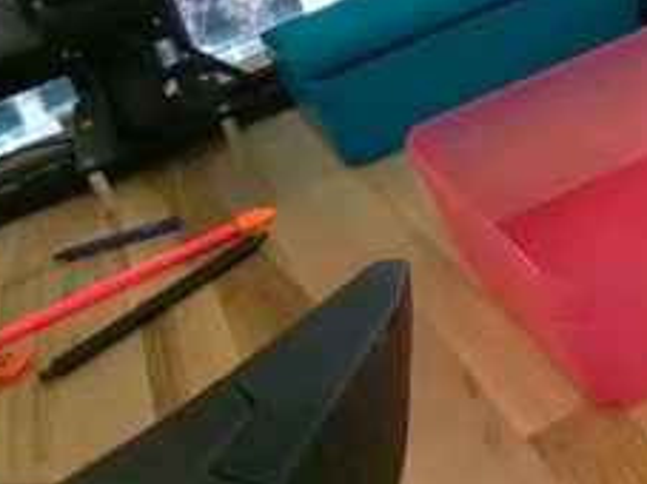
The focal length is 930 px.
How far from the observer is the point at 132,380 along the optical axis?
1.627 feet

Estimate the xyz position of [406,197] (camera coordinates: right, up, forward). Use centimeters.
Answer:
(5.1, 2.7, 56.3)

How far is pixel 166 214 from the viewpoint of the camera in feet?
2.185

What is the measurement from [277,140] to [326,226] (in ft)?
0.565

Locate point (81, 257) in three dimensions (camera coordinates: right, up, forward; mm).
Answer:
(-157, -8, 651)

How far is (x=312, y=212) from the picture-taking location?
1.941ft

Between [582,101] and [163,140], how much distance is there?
38.4cm

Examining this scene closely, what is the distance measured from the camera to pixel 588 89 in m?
0.484

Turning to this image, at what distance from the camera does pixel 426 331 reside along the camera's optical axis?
0.440 m

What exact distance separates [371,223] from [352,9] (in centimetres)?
27.5

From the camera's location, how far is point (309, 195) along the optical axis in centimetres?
61.4

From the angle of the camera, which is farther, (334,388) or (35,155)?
(35,155)

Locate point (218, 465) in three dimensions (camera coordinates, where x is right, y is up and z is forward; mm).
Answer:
(-7, -14, 64)

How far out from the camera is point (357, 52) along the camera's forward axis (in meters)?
0.771

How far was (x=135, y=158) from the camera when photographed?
2.493 ft

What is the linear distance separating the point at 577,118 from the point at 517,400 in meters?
0.182

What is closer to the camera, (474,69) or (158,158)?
(474,69)

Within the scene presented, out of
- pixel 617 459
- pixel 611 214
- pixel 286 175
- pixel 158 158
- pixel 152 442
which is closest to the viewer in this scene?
pixel 152 442

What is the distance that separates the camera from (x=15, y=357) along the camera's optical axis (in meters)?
0.548

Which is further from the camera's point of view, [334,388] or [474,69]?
[474,69]

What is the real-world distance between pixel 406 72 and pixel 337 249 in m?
0.139

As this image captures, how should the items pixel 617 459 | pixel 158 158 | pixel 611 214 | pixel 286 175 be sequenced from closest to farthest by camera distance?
1. pixel 617 459
2. pixel 611 214
3. pixel 286 175
4. pixel 158 158

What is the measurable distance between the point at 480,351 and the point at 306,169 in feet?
0.896
